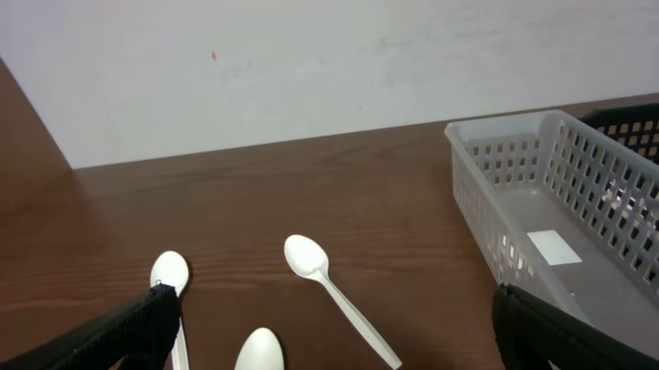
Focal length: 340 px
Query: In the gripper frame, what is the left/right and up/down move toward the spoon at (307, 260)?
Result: Left 2.4 cm and down 14.0 cm
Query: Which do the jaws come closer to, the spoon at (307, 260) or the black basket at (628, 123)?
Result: The spoon
